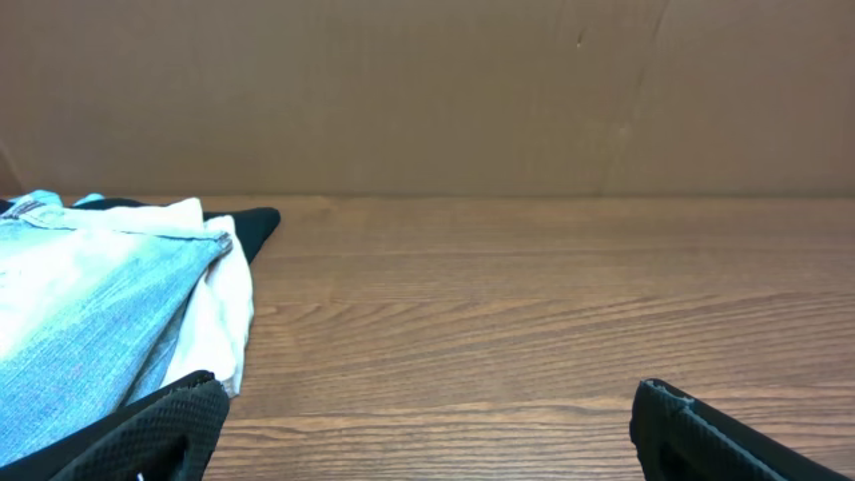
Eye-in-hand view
In this image, the black garment @ (257, 221) sits on the gripper's left.
Counting only the direction the gripper points, the black garment @ (257, 221) is ahead of the jaw tips by 0.384 m.
Along where the gripper points, the separation between its tips and the denim @ (102, 269) is 0.204 m.
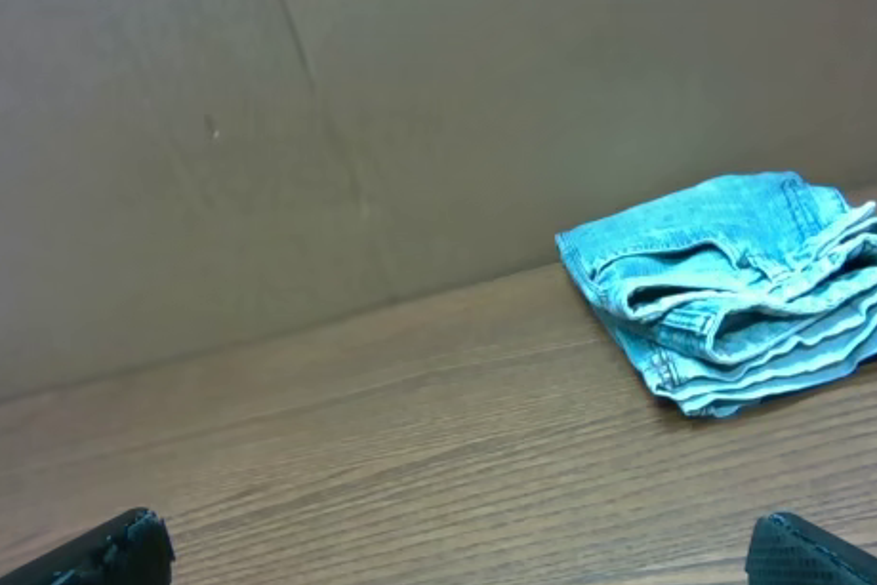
In this image, the denim @ (813, 288) sits on the gripper's right.
Counting only the direction the gripper points, the denim @ (813, 288) is ahead of the jaw tips by 0.272 m.
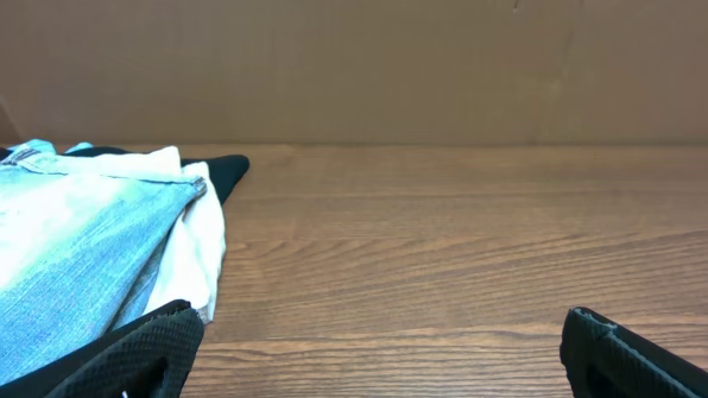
In this image, the denim @ (90, 209) sits on the gripper's left.
Counting only the direction the gripper points, the denim @ (90, 209) is ahead of the jaw tips by 0.204 m.
